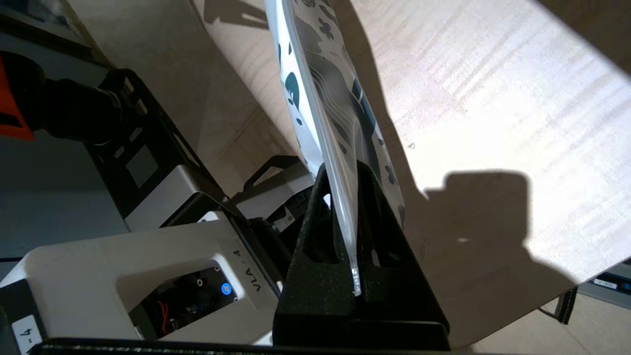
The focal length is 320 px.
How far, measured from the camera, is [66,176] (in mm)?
939

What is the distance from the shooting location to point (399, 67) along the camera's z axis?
252mm

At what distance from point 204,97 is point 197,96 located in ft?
0.144

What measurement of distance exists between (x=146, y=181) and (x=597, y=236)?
0.539 metres

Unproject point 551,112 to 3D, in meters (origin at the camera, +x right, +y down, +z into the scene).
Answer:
(0.159, -0.043, 0.210)

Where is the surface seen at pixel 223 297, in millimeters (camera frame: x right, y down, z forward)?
(-135, 177, 463)

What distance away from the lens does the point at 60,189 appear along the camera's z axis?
3.022ft

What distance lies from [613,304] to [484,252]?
0.864m

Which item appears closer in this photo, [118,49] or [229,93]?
[229,93]

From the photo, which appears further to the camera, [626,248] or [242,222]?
[242,222]

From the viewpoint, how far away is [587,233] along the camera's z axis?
20.1cm

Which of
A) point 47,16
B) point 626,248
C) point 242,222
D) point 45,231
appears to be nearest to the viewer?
point 626,248

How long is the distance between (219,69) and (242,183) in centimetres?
50.3

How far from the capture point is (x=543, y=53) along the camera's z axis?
0.698ft

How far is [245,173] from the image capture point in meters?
1.203

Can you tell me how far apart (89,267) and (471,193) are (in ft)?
0.990

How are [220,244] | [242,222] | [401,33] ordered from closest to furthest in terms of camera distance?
[401,33] < [220,244] < [242,222]

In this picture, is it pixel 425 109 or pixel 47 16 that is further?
pixel 47 16

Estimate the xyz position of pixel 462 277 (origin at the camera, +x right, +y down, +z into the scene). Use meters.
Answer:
(0.108, 0.074, 0.230)

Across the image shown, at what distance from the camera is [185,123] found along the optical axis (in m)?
1.382

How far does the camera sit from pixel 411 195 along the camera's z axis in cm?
24.8

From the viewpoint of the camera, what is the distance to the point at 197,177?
0.473 metres

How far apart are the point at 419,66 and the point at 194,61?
1362 millimetres
